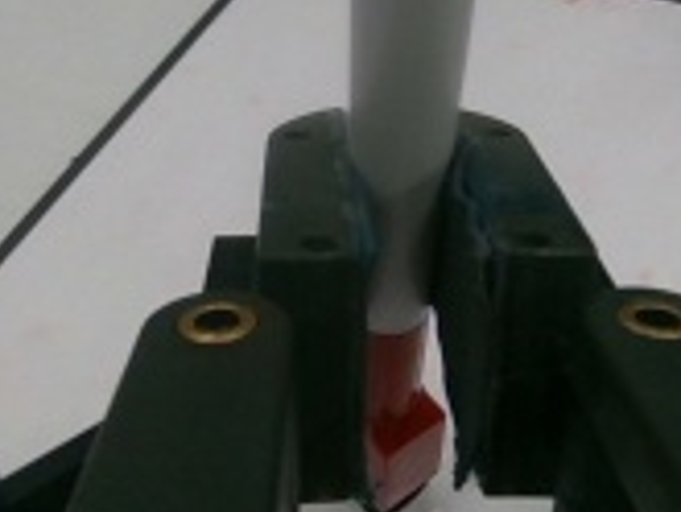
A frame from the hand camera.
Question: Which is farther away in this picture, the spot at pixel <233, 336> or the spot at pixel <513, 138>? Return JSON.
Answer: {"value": "spot at pixel <513, 138>"}

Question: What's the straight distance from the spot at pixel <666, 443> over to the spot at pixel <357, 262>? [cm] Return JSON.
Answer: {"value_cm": 3.2}

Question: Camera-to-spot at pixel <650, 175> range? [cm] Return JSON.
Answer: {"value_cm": 17.4}

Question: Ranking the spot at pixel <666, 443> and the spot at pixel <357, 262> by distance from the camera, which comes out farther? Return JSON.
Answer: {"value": "spot at pixel <357, 262>"}

